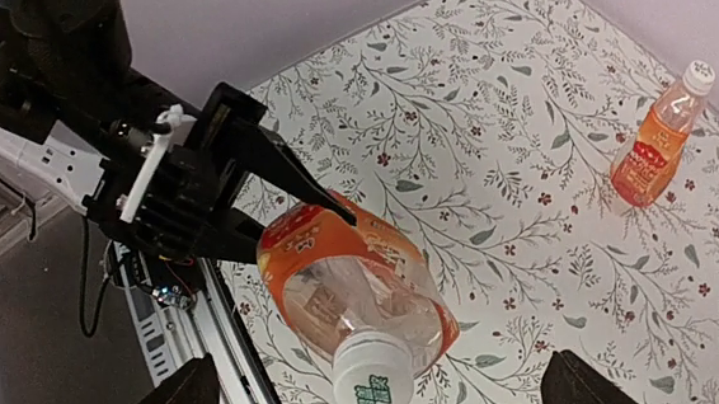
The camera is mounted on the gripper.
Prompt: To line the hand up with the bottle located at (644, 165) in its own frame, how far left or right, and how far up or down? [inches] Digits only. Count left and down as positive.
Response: [-11.0, 3.3]

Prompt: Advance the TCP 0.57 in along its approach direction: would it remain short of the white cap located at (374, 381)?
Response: yes

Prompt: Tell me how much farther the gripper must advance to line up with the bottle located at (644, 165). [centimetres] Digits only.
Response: 28.6

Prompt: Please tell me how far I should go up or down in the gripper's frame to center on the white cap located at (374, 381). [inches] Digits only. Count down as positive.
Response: 1.5

